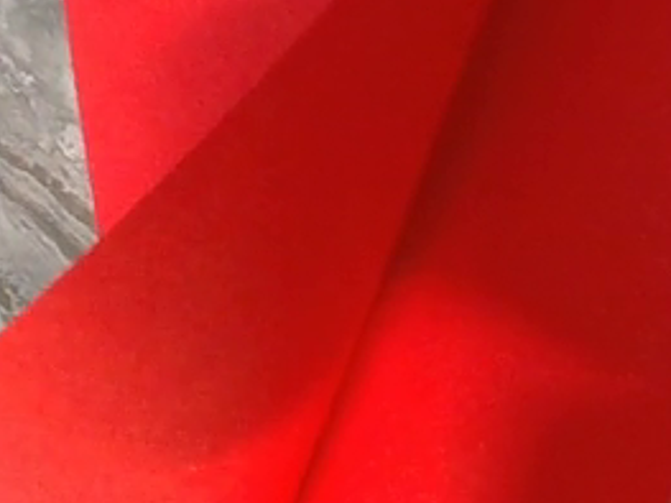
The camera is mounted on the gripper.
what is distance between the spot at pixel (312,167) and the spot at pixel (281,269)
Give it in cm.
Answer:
1.2
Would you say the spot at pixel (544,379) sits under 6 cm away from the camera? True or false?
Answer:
false
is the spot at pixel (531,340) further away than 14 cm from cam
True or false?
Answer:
false
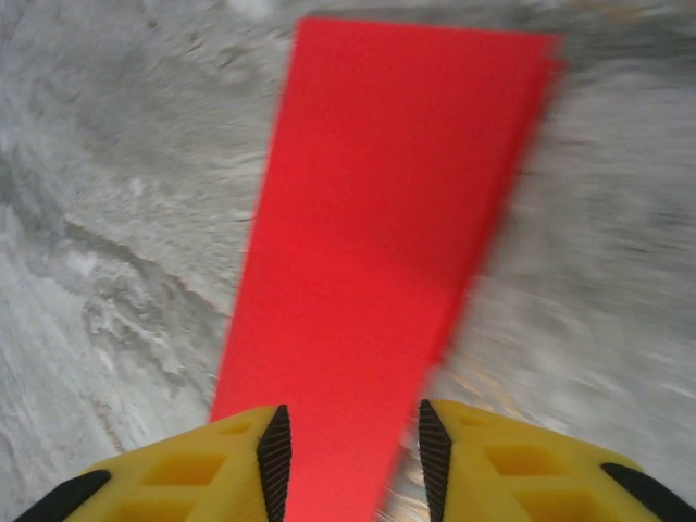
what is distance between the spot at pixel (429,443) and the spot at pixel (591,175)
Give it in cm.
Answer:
8.3
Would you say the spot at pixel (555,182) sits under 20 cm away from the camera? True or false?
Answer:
true
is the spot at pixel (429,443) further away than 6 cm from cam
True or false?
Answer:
true
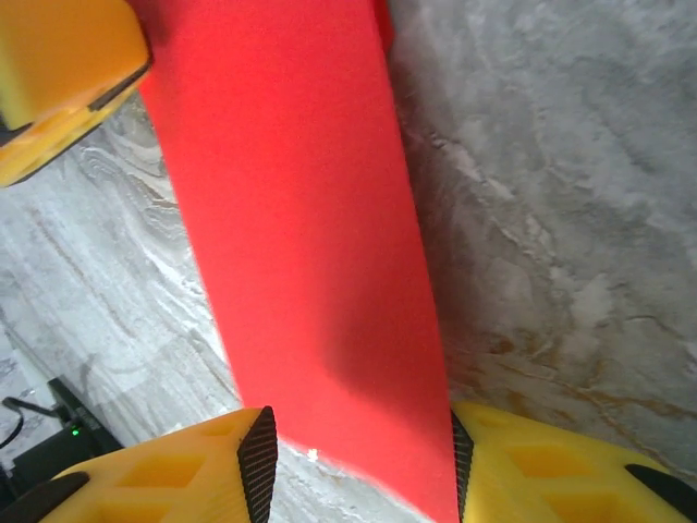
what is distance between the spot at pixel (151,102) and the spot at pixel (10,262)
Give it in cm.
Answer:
36.8
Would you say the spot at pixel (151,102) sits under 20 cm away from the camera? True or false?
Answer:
true
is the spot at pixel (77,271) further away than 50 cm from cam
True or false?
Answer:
false
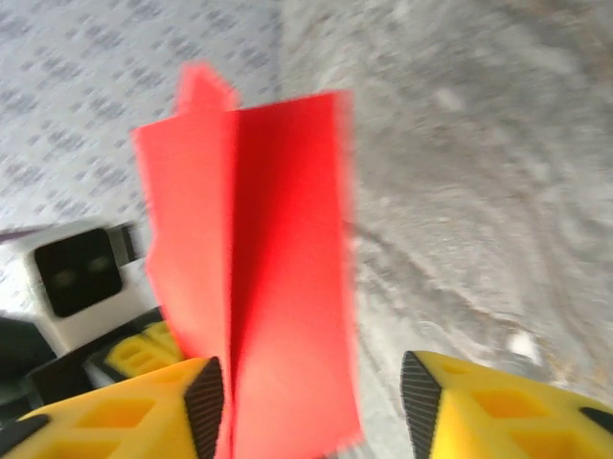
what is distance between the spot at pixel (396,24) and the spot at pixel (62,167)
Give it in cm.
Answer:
57.0
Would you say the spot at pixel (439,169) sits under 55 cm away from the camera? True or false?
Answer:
true
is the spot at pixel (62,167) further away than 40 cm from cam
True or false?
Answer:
true
